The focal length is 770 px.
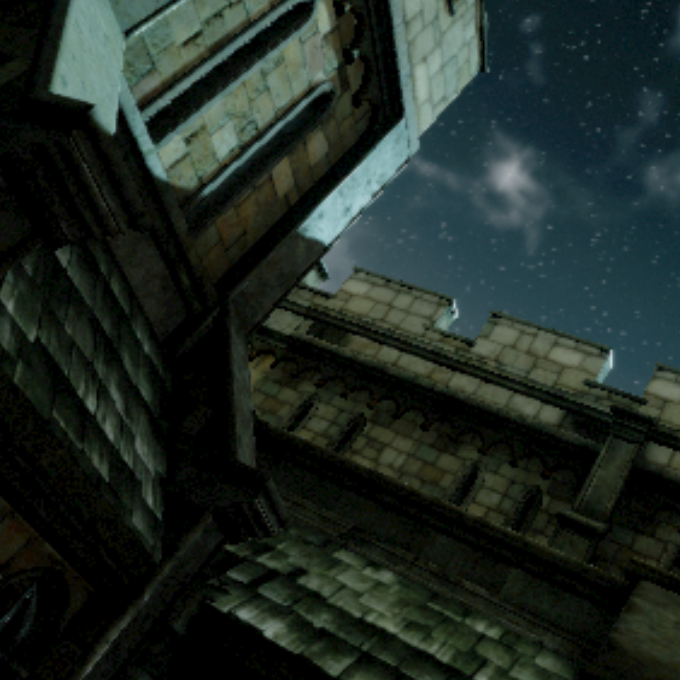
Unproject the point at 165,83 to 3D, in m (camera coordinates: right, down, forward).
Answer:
(-1.39, -2.08, 6.54)

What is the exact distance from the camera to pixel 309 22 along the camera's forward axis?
25.3 feet

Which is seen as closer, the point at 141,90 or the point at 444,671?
the point at 444,671

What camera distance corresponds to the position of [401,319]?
14046mm

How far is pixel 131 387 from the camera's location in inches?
241

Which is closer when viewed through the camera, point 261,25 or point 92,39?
point 92,39

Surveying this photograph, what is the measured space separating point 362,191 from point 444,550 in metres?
4.16

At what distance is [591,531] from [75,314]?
7481 millimetres

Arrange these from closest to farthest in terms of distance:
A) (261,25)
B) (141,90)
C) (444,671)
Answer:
(444,671), (141,90), (261,25)

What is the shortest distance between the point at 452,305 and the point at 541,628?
8169 millimetres

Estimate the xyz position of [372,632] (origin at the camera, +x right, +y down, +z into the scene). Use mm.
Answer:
(283, 2372, 6130)

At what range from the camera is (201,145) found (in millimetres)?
7079

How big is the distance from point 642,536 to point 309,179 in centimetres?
679

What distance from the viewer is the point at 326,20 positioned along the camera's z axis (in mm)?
7975

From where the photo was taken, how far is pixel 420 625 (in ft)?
20.9

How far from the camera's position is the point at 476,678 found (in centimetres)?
579

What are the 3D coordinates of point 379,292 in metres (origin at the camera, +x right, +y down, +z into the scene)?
(0.81, -0.86, 14.63)

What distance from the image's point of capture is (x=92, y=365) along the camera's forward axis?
5408 mm

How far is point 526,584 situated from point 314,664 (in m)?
2.52

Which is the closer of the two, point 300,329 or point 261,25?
point 261,25

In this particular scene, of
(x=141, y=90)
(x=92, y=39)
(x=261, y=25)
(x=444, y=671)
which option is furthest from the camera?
(x=261, y=25)

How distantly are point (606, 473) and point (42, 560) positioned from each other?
825 cm

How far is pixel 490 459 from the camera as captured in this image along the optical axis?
1193cm
